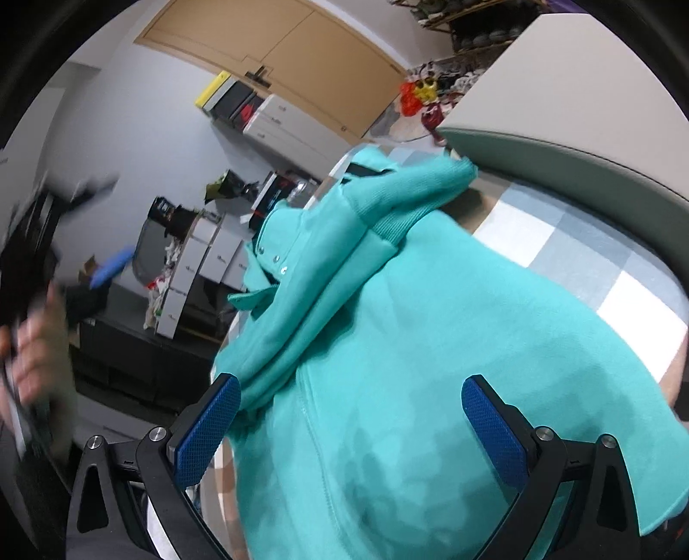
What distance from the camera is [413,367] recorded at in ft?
0.571

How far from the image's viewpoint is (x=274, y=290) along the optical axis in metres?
0.442

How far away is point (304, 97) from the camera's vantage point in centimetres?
142.7

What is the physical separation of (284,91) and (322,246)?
5.860 ft

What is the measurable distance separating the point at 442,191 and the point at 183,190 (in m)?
1.919

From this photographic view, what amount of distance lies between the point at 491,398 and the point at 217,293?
6.535ft

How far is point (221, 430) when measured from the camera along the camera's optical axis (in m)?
0.082

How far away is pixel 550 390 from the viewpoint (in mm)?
94

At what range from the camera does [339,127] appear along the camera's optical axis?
163.1cm

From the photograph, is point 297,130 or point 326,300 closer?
point 326,300

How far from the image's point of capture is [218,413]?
8.2cm

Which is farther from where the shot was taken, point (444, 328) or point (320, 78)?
point (320, 78)

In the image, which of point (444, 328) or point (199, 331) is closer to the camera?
point (444, 328)

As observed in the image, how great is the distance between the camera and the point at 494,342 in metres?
0.132

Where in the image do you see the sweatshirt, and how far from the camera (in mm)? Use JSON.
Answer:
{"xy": [431, 388], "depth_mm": 155}

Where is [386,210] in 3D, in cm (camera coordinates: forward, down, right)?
(22.7, -7.6, 3.0)

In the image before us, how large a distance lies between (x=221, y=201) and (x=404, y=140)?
4.021 ft

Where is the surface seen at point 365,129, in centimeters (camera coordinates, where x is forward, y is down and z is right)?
(169.7, -122.4, 9.4)
